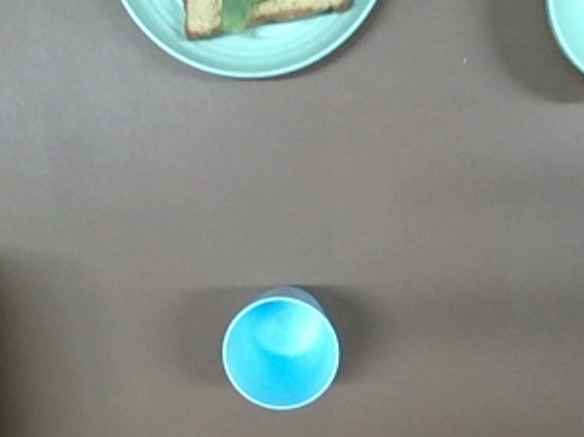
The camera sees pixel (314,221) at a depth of 22.1 inches.
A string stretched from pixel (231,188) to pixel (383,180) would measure 4.5 inches.
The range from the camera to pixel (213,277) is 22.5 inches.
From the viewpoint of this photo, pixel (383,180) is 21.9 inches away.
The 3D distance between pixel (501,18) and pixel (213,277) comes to 11.1 inches.
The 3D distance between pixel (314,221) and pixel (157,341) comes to 6.0 inches.
